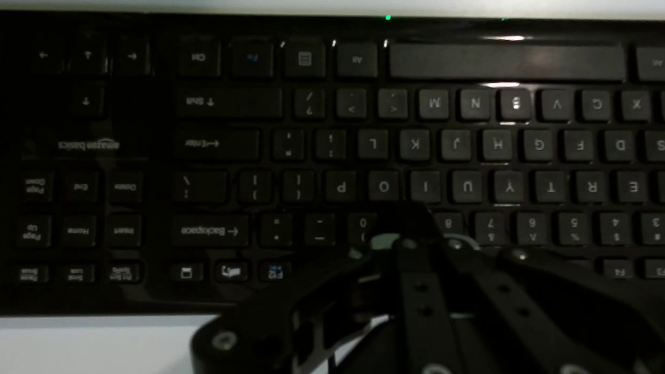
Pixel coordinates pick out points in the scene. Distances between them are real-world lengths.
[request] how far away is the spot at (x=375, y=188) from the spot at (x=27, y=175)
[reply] 0.150 m.
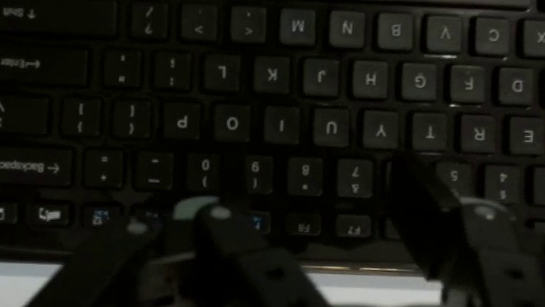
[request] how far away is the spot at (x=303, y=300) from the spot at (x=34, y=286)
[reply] 0.164 m.
